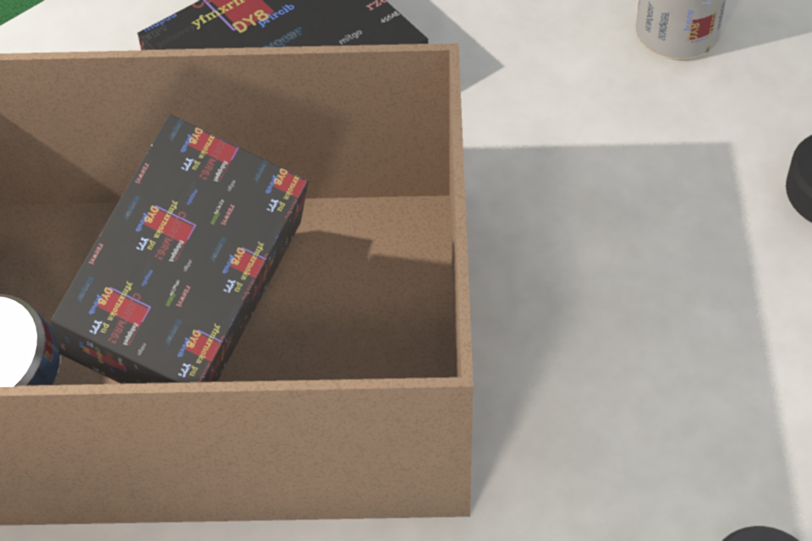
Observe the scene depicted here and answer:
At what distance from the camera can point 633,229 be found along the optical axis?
1.273 m

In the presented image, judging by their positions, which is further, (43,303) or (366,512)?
(43,303)

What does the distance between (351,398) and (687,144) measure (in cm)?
46.7

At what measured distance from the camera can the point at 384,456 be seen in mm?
1052

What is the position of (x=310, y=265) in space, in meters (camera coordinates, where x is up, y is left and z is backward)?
(0.004, 0.075, -1.254)

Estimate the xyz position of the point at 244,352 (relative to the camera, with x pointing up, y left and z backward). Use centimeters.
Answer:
(-6.3, 12.3, -120.5)

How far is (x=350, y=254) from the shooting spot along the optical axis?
1.260 metres

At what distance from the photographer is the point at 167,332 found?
1012mm

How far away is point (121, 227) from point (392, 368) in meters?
0.261

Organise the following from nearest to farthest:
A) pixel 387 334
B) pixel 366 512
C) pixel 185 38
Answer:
pixel 366 512
pixel 387 334
pixel 185 38

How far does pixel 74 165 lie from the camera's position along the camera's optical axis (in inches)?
49.59

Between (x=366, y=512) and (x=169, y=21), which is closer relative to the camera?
(x=366, y=512)

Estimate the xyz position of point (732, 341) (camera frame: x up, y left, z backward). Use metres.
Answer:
(-0.054, -0.249, -1.206)

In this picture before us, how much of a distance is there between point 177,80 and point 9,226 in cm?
21.0

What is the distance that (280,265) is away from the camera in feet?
4.116

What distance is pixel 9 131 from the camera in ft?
4.025

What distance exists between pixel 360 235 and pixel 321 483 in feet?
0.850

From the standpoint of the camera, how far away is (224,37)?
52.32 inches

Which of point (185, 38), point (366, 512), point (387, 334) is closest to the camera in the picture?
point (366, 512)

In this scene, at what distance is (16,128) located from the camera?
122.5cm

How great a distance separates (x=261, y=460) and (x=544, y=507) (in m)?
0.210

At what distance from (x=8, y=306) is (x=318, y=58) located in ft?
0.948

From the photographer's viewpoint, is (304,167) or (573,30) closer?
(304,167)
